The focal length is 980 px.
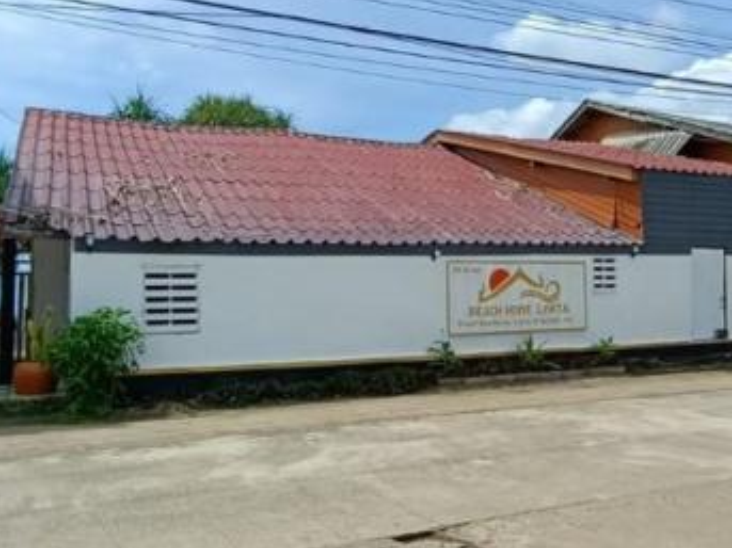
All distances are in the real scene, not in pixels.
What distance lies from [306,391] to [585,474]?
20.8ft

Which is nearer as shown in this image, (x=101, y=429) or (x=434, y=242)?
(x=101, y=429)

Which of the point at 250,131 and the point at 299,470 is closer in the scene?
the point at 299,470

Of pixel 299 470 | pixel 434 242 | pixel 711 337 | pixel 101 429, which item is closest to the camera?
pixel 299 470

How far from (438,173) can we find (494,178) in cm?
155

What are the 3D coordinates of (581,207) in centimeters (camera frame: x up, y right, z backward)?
(129, 421, -1882)

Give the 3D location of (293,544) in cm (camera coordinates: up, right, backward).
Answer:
(-171, -45, -630)

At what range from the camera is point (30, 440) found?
1073cm

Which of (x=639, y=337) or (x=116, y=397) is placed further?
(x=639, y=337)

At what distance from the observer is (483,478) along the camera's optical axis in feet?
27.0

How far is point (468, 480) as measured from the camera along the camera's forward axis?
26.8ft

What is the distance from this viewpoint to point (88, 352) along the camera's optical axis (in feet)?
40.1

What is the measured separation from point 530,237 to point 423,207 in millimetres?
1973

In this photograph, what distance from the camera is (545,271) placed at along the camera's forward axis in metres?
16.5

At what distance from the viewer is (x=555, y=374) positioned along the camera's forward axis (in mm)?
16267

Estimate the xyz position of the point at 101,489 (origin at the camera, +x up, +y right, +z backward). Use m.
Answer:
(-1.75, -2.14, -8.17)

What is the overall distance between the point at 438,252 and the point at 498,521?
8.99 metres

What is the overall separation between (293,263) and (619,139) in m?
14.8

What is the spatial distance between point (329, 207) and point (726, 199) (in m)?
8.05

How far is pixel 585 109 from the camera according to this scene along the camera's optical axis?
2773 cm

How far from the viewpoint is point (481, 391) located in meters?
14.9

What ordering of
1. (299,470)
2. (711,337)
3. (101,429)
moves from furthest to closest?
(711,337) > (101,429) > (299,470)

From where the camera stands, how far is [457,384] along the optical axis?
1527 centimetres
